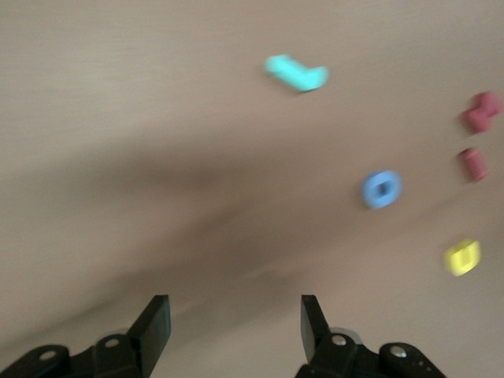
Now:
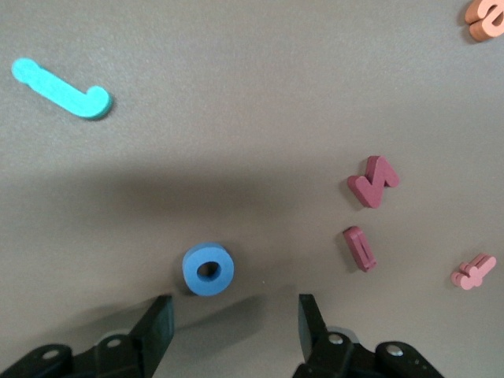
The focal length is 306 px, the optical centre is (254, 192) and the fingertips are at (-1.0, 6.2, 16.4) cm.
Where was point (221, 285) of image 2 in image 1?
[390, 199]
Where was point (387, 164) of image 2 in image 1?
[493, 97]
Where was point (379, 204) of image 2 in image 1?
[488, 128]
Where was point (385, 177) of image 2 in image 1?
[492, 108]
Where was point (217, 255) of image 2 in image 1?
[389, 177]
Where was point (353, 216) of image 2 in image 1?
[468, 140]
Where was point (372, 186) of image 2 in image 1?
[482, 115]
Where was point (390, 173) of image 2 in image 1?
[495, 104]
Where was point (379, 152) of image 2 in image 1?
[485, 88]
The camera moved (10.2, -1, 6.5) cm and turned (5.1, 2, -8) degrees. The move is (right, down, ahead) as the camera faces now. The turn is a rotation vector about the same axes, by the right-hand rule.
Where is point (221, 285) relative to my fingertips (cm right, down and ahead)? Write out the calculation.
Match in image 1: (390, 199)
Lens distortion: small
With the camera's turn undone = (390, 199) rotated by (-5.1, -2, 8) degrees = (374, 244)
Shift in x = 374 - 221 = 153 px
Pixels from centre = 374 - 254 = 120 px
Depth = (focal length × move right - pixels from centre × move ahead) / shift = (306 × 10.2 - 120 × 6.5) / 153 = (3121.2 - 780) / 153 = 2341.2 / 153 = 15.3 cm
Right of the camera = (x - centre x) × depth / focal length = (221 - 254) × 15.3 / 306 = -1.7 cm
Down from the camera = (y - centre y) × depth / focal length = (285 - 192) × 15.3 / 306 = 4.7 cm
Offset = (right, down, depth) - fingertips = (-1.7, 4.7, 15.3) - (-1.0, 6.2, 16.4) = (-0.7, -1.5, -1.1) cm
Between the fingers? maybe
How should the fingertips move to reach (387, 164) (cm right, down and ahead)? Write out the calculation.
Match in image 1: (493, 97)
Lens distortion: small
With the camera's turn undone = (493, 97) rotated by (-5.1, -2, 8) degrees = (481, 160)
Shift in x = 481 - 387 = 94 px
Pixels from centre = 481 - 254 = 227 px
Depth = (focal length × move right - pixels from centre × move ahead) / shift = (306 × 10.2 - 227 × 6.5) / 94 = (3121.2 - 1475.5) / 94 = 1645.7 / 94 = 17.5 cm
Right of the camera = (x - centre x) × depth / focal length = (387 - 254) × 17.5 / 306 = 7.6 cm
Down from the camera = (y - centre y) × depth / focal length = (164 - 192) × 17.5 / 306 = -1.6 cm
Offset = (right, down, depth) - fingertips = (7.6, -1.6, 17.5) - (-1.0, 6.2, 16.4) = (8.6, -7.8, 1.1) cm
Between the fingers? no
